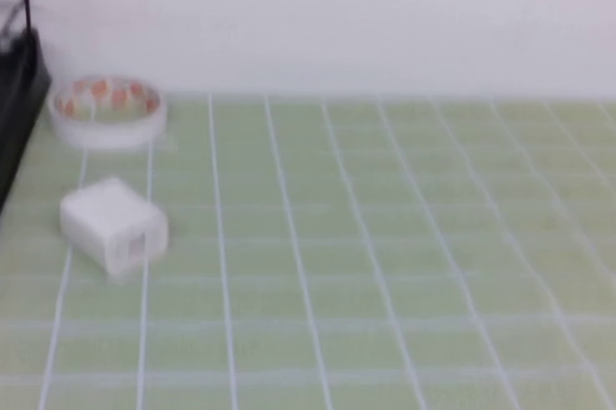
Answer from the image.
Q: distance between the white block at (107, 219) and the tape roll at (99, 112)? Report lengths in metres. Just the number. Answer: 0.202
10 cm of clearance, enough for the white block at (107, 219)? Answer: Yes
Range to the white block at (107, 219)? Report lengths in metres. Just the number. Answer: 0.457
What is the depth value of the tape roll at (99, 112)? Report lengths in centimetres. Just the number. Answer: 62.6
